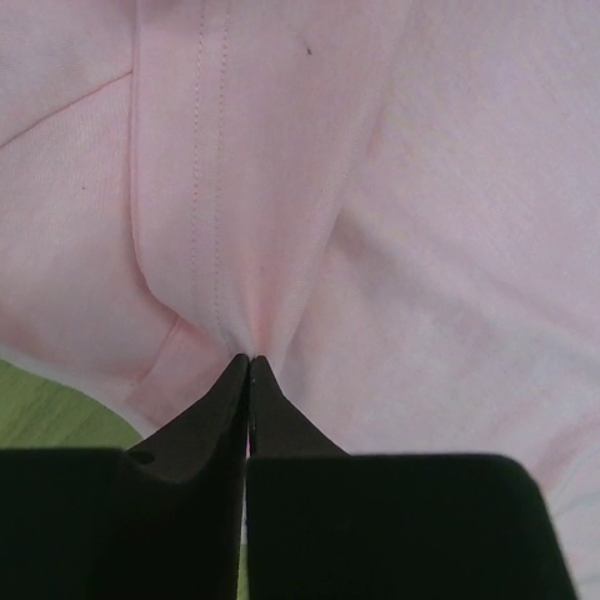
pointing line of jaws within 3.2 cm of the layered pink fabric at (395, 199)
A. Yes
B. No
B
What's the along-axis gap between the gripper tips and the layered pink fabric?
A. 10.0 cm
B. 18.8 cm
C. 5.3 cm
C
